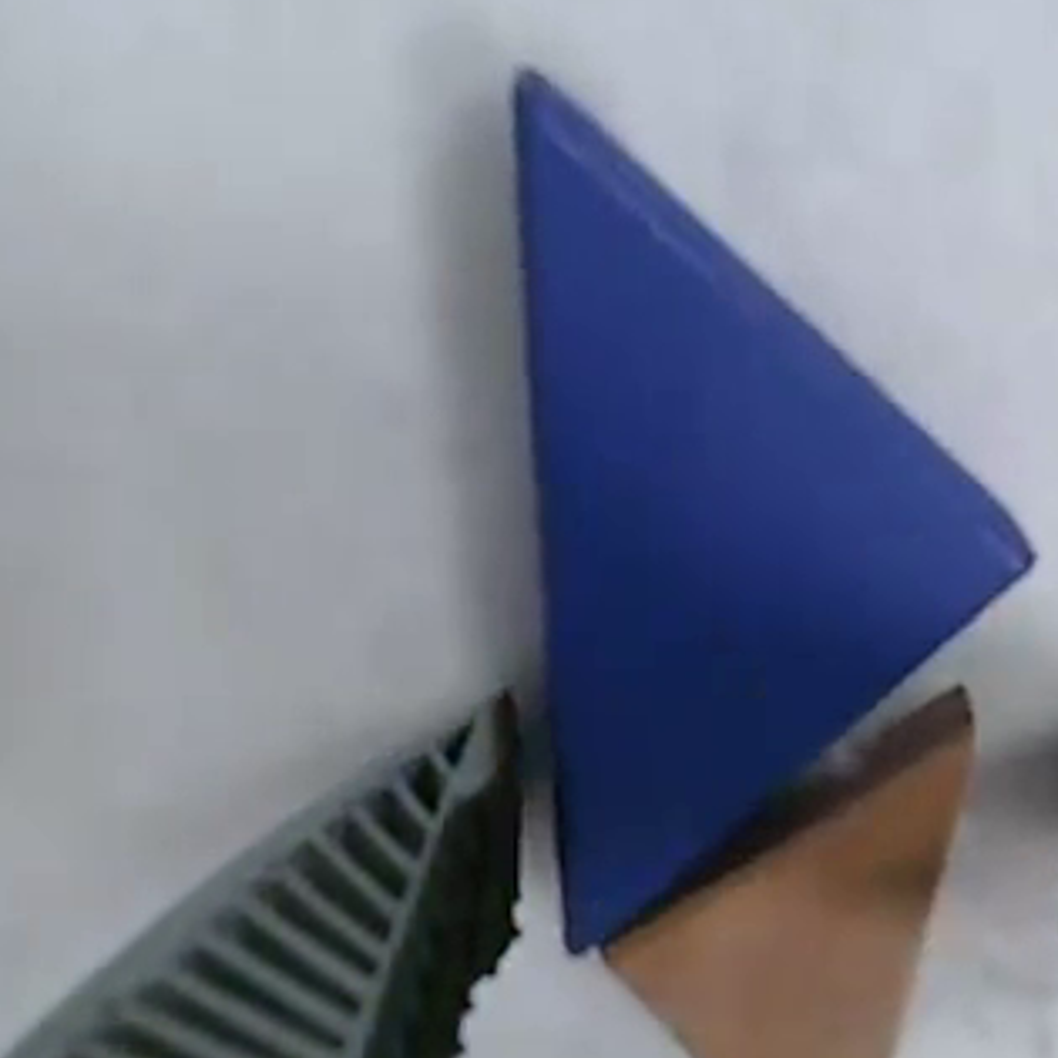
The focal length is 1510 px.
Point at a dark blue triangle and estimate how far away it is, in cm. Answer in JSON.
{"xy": [764, 542], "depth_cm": 9.7}
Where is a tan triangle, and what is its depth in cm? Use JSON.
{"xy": [780, 968], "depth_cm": 11.0}
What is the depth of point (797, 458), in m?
0.095
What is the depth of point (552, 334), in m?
0.092
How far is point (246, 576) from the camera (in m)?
0.108
